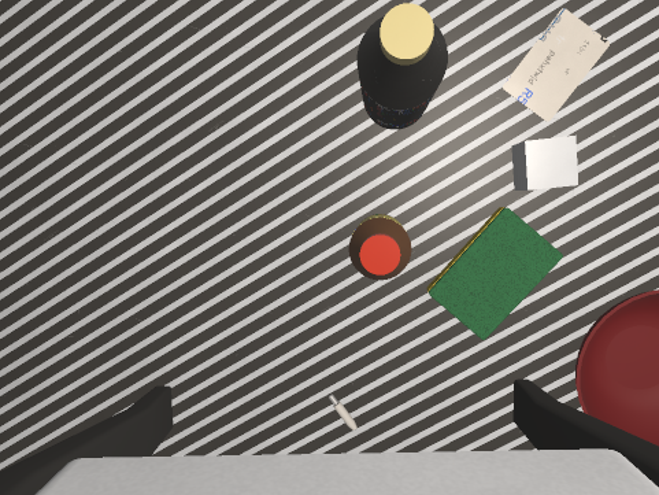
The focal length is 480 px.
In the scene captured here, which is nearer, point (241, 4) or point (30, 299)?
point (241, 4)

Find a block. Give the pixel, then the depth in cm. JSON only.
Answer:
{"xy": [545, 163], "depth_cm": 40.6}

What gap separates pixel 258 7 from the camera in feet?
1.50

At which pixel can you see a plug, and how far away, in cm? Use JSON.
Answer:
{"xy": [343, 412], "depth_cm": 48.4}

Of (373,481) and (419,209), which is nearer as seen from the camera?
(373,481)

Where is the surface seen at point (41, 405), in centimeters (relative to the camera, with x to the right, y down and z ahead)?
(-31.1, 17.1, 52.7)

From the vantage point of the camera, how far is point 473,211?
0.46m

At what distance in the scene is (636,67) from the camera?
0.43m

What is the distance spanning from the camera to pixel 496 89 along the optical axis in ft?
1.45

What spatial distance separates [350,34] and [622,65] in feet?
0.81

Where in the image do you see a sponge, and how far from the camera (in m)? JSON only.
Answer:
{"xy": [493, 272], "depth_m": 0.438}

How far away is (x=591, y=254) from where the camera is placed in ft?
1.48

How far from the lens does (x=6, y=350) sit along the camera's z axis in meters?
0.52

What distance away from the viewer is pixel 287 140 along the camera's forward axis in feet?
1.53

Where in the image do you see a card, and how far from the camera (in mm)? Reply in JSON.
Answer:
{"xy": [555, 65], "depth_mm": 434}

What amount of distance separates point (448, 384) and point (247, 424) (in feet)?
0.70

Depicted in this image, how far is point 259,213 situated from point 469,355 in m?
0.25

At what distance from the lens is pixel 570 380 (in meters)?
0.47

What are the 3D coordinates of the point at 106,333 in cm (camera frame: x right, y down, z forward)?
(-23.4, 9.1, 51.0)

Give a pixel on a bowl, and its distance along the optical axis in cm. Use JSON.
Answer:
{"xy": [640, 368], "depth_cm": 45.3}

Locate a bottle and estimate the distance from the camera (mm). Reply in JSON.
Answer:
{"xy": [380, 247], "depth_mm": 355}

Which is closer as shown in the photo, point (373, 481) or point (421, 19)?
point (373, 481)

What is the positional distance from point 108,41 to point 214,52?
0.347 ft
